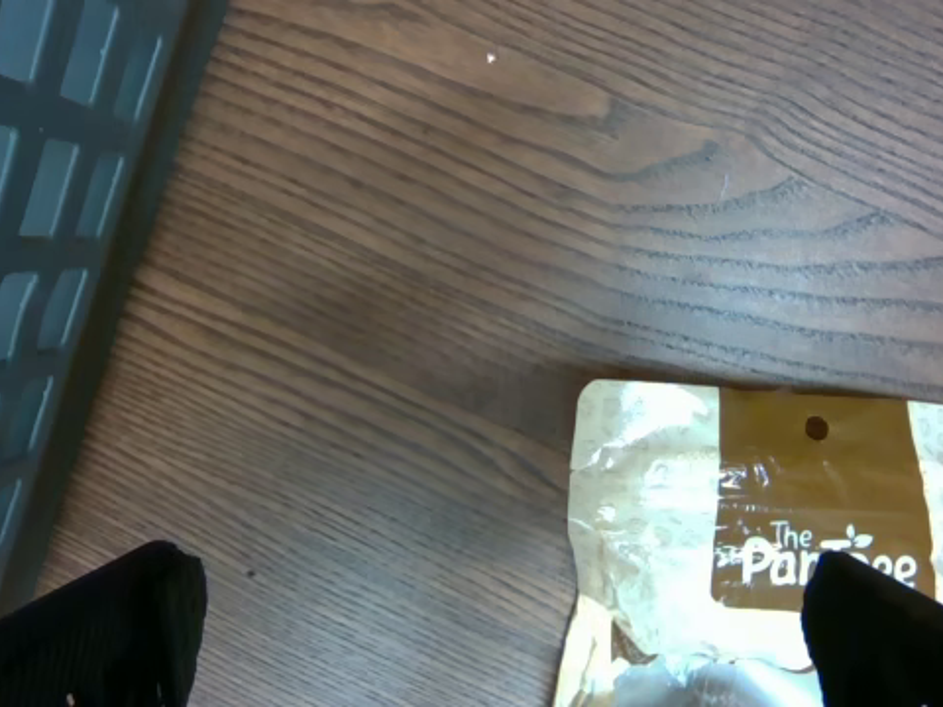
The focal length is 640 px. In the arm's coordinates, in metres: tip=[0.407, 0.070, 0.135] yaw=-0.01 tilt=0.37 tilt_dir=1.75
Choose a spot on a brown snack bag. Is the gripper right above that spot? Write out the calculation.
Brown snack bag: pixel (735, 482)
Going straight down, the gripper lands at: (520, 410)
Gap right in the image ~ 0.066 m
Gap up in the image ~ -0.012 m
Image right, in the arm's axes = (cos(yaw), sin(yaw)) = (cos(-0.01), sin(-0.01)) = (1.000, -0.010)
Image up, in the arm's axes = (-sin(yaw), cos(yaw)) = (0.010, 1.000)
Move = gap right * image right + gap up * image up = 0.066 * (1.000, -0.010) + (-0.012) * (0.010, 1.000) = (0.066, -0.013) m
New position = tip + move = (0.407, 0.070) + (0.066, -0.013) = (0.473, 0.057) m
Distance to move = sqrt(0.066**2 + (-0.013)**2) = 0.067 m
Lined up (within 0.02 m)? 0.067 >= 0.02, so no
